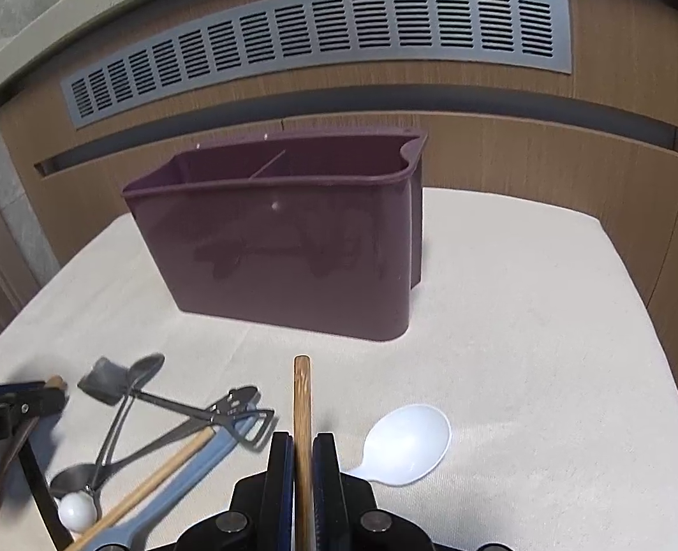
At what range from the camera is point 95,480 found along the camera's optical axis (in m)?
0.164

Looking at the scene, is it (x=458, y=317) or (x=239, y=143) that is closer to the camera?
(x=458, y=317)

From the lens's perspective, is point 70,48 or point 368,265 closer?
point 368,265

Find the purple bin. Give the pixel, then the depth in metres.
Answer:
[292, 236], 0.208 metres

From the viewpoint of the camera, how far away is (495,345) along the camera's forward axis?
0.722 feet

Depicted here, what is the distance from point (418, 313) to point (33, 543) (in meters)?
0.278

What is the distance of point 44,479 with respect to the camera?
164 mm

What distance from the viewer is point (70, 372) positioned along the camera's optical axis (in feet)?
0.796

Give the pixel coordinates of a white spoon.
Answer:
(405,443)

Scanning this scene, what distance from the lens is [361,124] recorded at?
1.235 ft

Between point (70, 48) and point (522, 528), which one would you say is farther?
point (70, 48)

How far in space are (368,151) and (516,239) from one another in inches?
6.13

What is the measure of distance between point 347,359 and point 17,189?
0.663 metres

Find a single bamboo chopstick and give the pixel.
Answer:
(302, 421)

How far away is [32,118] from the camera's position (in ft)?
1.433

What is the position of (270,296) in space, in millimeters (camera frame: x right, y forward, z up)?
(-42, 241, -13)

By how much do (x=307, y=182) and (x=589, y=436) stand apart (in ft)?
0.624

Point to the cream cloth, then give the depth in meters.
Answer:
(527, 357), 0.209 meters

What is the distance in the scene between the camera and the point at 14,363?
0.261 metres

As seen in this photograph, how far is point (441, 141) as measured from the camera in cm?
36.5

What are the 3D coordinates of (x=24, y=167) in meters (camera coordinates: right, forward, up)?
(-0.520, 0.495, 0.215)
